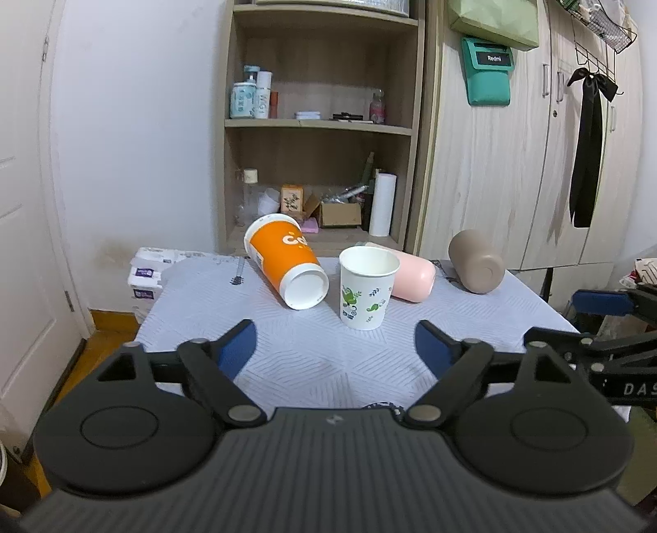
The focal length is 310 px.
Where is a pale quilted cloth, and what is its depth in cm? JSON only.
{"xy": [312, 361], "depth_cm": 29.3}
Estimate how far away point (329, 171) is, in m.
0.999
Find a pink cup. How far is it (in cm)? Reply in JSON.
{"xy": [413, 277], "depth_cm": 39.0}
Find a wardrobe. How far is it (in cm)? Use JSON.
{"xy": [513, 164], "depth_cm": 71.1}
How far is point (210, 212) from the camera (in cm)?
107.5
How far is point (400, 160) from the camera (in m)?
0.803
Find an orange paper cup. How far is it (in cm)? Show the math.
Pixel: (283, 263)
Edge pixels: (263, 275), (311, 248)
Size in the image = sqrt((311 - 263)^2 + (275 - 248)^2) = 55 px
Physical size ≈ 7.0 cm
Distance = focal length * physical size / size in the image = 310 * 7.0 / 55 = 39.5 cm
